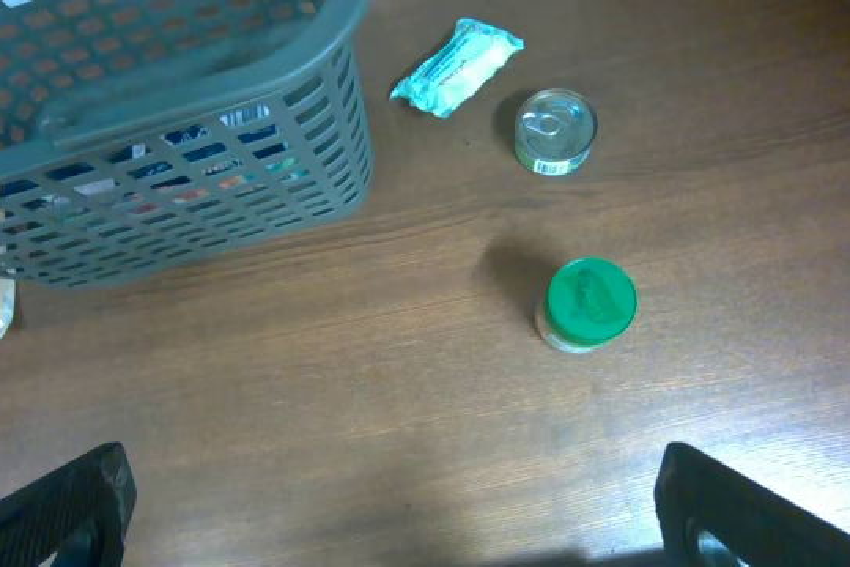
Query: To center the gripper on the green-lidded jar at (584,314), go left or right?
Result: Looks like right.
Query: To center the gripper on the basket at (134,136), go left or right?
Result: Looks like left.
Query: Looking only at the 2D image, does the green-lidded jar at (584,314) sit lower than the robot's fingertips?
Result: No.
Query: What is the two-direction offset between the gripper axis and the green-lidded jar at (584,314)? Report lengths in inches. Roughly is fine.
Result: Move 5in to the right and 4in down.
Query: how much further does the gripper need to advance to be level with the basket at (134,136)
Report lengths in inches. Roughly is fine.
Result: About 7in, forward only.
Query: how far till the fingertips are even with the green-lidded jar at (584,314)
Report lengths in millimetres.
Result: 269mm or so.
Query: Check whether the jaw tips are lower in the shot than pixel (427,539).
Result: No.
